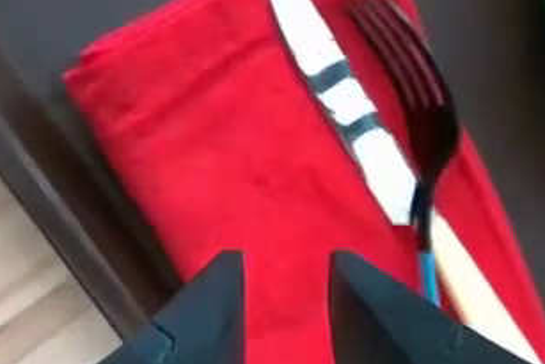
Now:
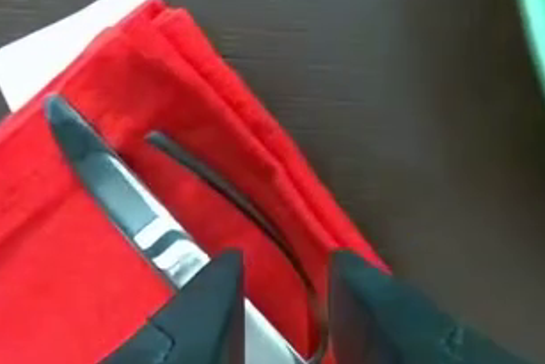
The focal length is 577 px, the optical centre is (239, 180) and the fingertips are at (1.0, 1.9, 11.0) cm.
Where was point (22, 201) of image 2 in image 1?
[236, 36]
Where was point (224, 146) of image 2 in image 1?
[389, 18]
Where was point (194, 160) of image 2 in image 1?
[365, 29]
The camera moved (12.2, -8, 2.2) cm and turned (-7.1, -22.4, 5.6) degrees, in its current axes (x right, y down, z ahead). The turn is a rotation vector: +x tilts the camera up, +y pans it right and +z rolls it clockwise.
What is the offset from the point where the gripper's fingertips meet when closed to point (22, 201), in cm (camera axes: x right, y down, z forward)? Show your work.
Match in image 1: (236, 36)
Lens distortion: small
Corrected for the turn = (236, 36) rotated by (7.1, 22.4, -5.6) degrees = (458, -69)
Disparity in x = 458 - 22 = 436 px
Pixels from centre = 458 - 239 = 219 px
Depth = (focal length × move right - pixels from centre × move ahead) / disparity = (577 × 12.2 - 219 × 2.2) / 436 = (7039.4 - 481.8) / 436 = 6557.6 / 436 = 15.0 cm
Right of the camera = (x - centre x) × depth / focal length = (22 - 239) × 15.0 / 577 = -5.6 cm
Down from the camera = (y - centre y) × depth / focal length = (201 - 180) × 15.0 / 577 = 0.5 cm
From the fingertips = (right, down, depth) - fingertips = (-5.6, 0.5, 15.0) - (1.0, 1.9, 11.0) = (-6.6, -1.4, 4.0) cm
If I closed now, would that point be between the fingertips? no
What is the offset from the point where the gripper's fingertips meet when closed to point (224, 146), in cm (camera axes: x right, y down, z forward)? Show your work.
Match in image 1: (389, 18)
Lens distortion: small
Corrected for the turn = (389, 18) rotated by (7.1, 22.4, -5.6) degrees = (663, -138)
Disparity in x = 663 - 224 = 439 px
Pixels from centre = 663 - 239 = 424 px
Depth = (focal length × move right - pixels from centre × move ahead) / disparity = (577 × 12.2 - 424 × 2.2) / 439 = (7039.4 - 932.8) / 439 = 6106.6 / 439 = 13.9 cm
Right of the camera = (x - centre x) × depth / focal length = (224 - 239) × 13.9 / 577 = -0.4 cm
Down from the camera = (y - centre y) × depth / focal length = (146 - 180) × 13.9 / 577 = -0.8 cm
From the fingertips = (right, down, depth) - fingertips = (-0.4, -0.8, 13.9) - (1.0, 1.9, 11.0) = (-1.4, -2.7, 2.9) cm
If I closed now, would that point be between the fingertips? no
